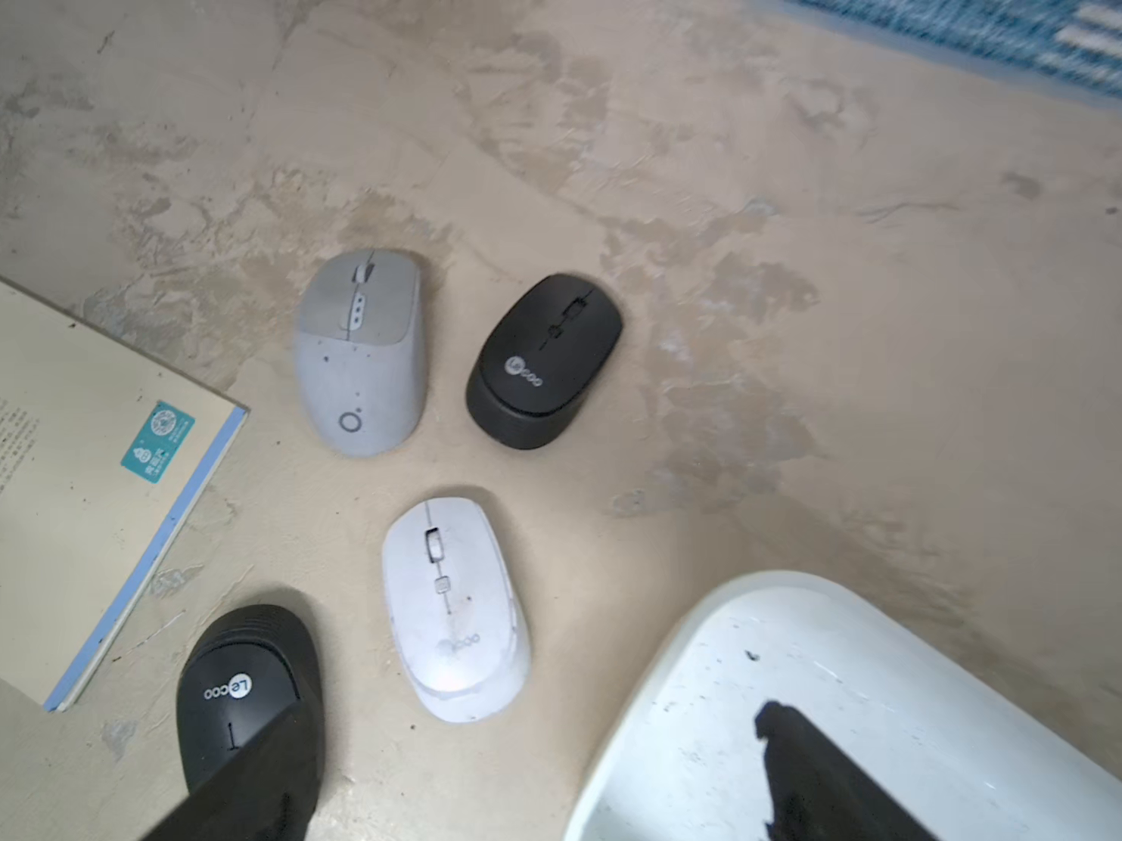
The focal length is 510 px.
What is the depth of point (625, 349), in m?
0.298
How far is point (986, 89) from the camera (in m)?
0.337
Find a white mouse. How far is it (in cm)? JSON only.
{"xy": [459, 628], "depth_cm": 23.3}
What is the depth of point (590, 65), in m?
0.347
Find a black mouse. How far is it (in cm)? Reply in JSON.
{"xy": [550, 345], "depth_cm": 26.9}
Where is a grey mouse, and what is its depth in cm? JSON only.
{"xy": [358, 319], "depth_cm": 26.2}
